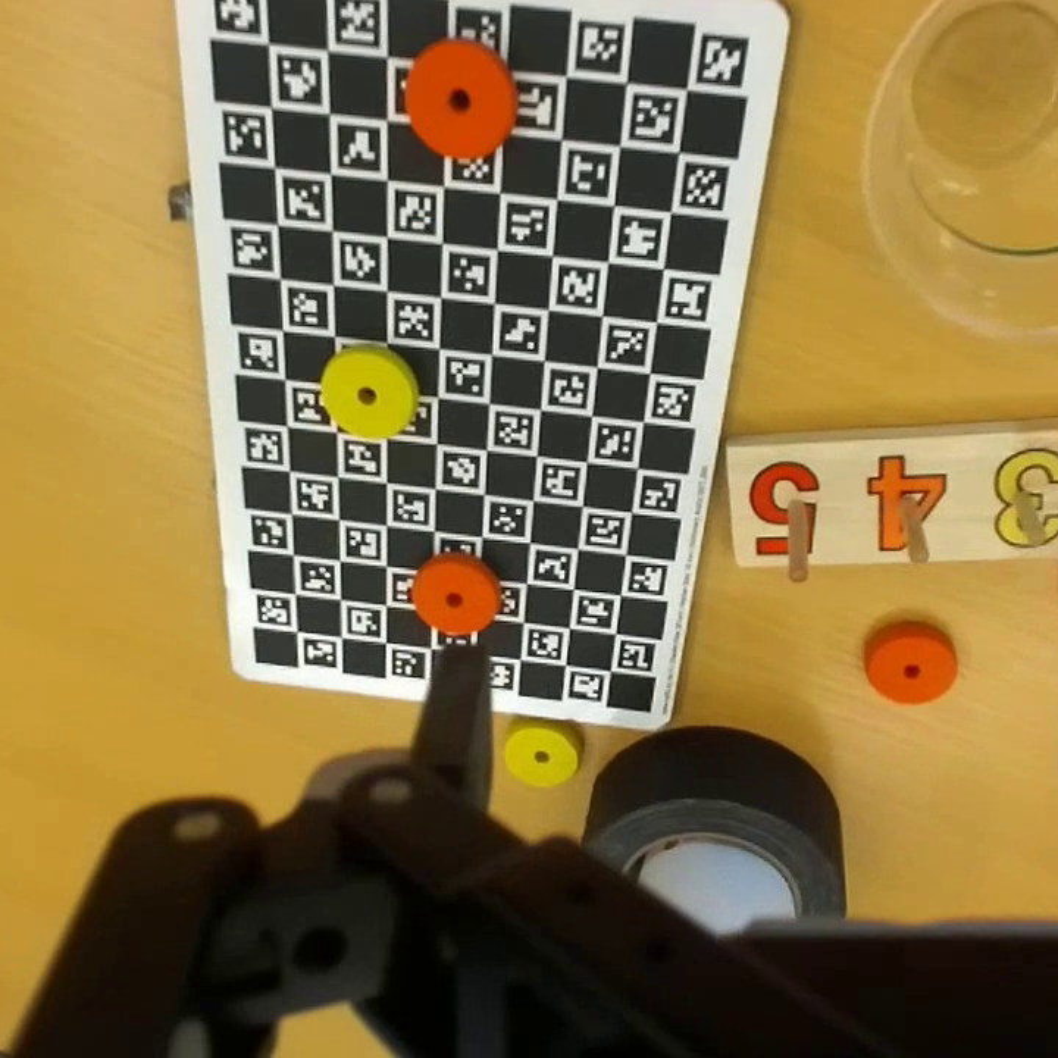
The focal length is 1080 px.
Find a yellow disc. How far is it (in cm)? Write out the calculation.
Pixel: (385, 373)
Edges: (321, 393), (419, 393)
Span in the image = 419 - 321 = 98 px
True span ≈ 3.8 cm
Depth = focal length * true span / span in the image = 1080 * 3.8 / 98 = 41.9 cm
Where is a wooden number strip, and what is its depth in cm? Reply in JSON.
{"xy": [967, 542], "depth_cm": 41.2}
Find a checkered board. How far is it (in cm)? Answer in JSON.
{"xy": [576, 346], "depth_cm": 39.9}
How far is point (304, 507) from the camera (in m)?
0.443
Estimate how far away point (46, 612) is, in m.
0.521
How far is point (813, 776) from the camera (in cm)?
48.5
